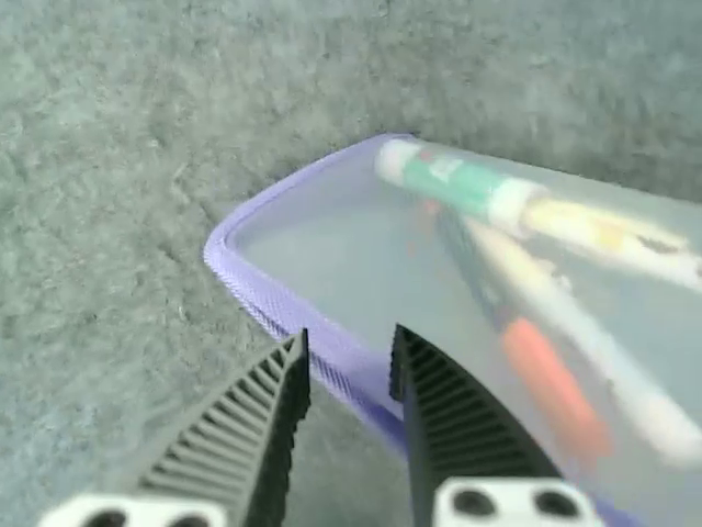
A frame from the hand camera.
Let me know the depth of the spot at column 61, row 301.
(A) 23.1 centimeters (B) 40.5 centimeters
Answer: A
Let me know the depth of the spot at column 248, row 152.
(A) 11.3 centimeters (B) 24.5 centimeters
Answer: B
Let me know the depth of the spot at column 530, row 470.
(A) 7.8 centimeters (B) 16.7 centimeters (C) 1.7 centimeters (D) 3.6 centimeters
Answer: A
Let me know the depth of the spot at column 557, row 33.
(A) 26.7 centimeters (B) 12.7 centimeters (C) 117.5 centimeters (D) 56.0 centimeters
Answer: A
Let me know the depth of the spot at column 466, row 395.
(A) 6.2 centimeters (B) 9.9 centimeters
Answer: B
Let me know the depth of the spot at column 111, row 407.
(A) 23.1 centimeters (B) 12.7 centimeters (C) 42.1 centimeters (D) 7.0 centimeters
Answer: A
